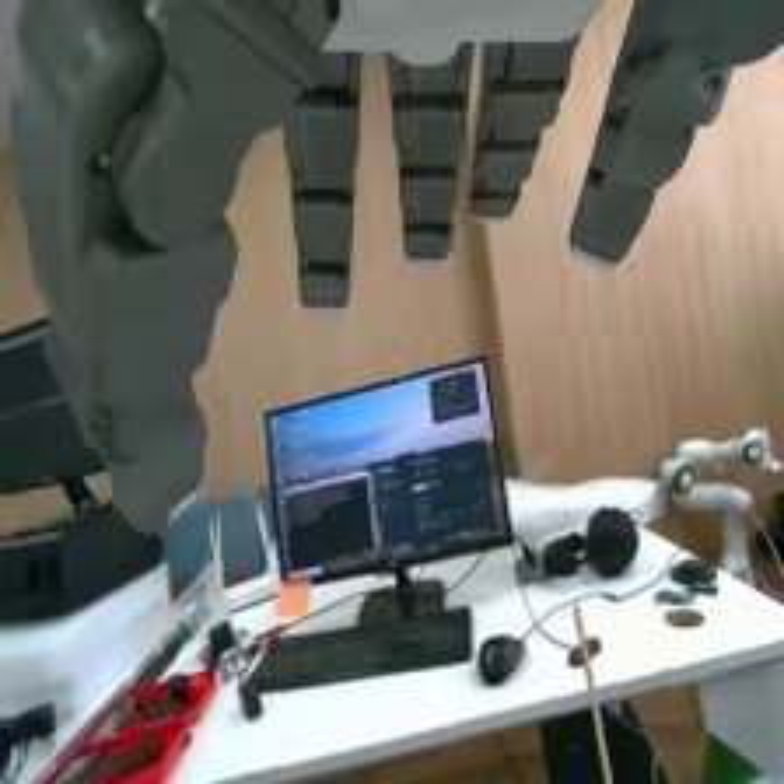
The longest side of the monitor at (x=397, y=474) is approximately 51.4cm.
